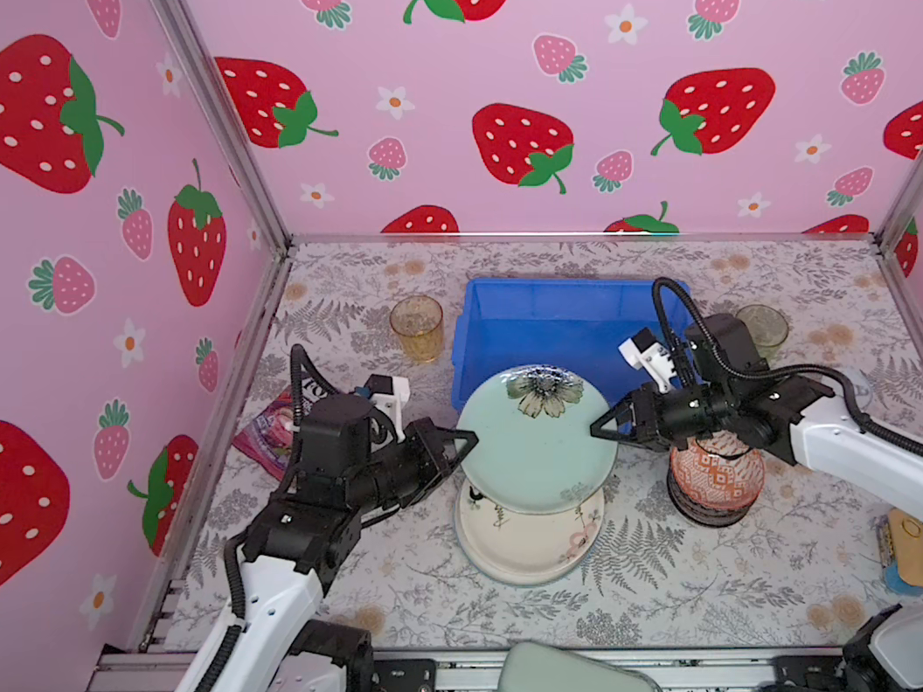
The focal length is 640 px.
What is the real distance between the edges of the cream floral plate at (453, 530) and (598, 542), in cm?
19.4
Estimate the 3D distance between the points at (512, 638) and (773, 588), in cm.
34.5
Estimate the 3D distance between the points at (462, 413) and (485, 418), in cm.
3.2
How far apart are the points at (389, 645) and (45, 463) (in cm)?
44.5
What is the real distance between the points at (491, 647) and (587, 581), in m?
0.15
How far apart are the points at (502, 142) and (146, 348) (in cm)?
62.7
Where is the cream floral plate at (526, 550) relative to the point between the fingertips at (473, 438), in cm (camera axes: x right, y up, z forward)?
6.4, -16.0, 5.6
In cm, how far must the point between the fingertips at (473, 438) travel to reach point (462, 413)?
3.4
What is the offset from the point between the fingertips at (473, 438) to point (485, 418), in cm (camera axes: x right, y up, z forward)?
1.2, 1.8, 2.8
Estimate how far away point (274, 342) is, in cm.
109.7
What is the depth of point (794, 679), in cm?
76.2
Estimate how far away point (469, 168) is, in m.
1.16
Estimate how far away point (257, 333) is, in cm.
115.5
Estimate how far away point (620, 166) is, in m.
1.16
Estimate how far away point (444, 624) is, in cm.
81.0
